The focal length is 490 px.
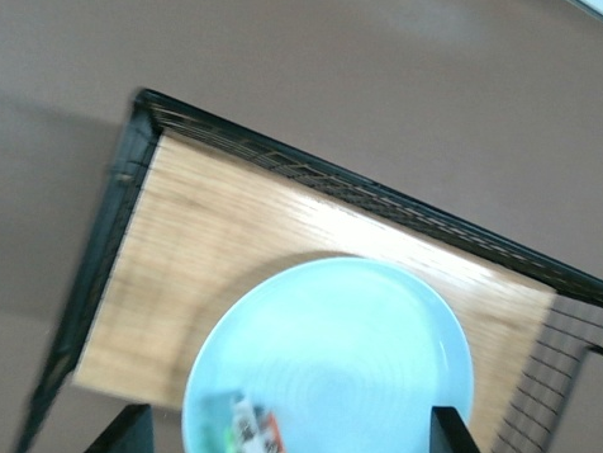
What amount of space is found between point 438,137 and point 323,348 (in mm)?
272

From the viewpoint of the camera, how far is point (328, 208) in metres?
0.302

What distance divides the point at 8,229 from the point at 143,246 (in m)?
0.198

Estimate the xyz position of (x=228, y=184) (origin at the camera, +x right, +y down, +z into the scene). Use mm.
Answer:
(-42, -24, 287)

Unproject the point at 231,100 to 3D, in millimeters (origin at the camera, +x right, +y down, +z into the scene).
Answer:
(-61, -109, 437)

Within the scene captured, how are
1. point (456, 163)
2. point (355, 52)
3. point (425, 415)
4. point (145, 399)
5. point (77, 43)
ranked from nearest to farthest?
point (145, 399) < point (425, 415) < point (77, 43) < point (355, 52) < point (456, 163)

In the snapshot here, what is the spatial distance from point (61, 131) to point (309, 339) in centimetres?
27.0

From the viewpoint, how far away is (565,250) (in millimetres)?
534

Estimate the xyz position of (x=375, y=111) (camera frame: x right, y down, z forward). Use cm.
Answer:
(7.1, -10.9, 46.7)

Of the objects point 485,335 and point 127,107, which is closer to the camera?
point 485,335

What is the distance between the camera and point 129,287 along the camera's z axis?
28.0cm

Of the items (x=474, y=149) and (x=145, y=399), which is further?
(x=474, y=149)

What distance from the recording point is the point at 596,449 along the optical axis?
0.576 metres

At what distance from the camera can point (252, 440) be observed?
0.266 meters

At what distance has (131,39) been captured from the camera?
0.414 metres

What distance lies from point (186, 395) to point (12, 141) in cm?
26.6

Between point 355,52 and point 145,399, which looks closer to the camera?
point 145,399

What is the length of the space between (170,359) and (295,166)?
0.136 m

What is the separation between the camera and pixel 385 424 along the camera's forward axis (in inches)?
12.63

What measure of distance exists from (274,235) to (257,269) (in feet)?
0.075

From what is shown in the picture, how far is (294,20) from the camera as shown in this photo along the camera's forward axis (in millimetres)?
442

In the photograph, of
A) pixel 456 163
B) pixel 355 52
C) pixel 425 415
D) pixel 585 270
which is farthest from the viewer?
pixel 585 270

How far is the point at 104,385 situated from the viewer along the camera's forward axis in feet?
0.922
